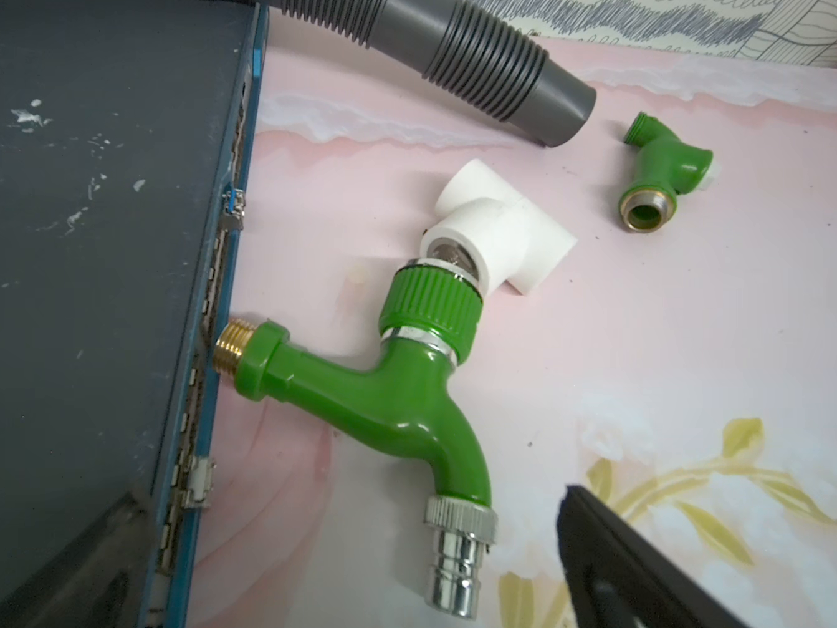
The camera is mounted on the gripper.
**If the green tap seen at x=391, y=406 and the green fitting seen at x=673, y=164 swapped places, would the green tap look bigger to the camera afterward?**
no

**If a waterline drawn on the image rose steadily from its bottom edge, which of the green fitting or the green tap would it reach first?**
the green tap

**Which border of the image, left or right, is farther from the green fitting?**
left

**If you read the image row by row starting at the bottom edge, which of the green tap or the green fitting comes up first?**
the green tap

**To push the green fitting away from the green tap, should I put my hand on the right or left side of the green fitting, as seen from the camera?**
left

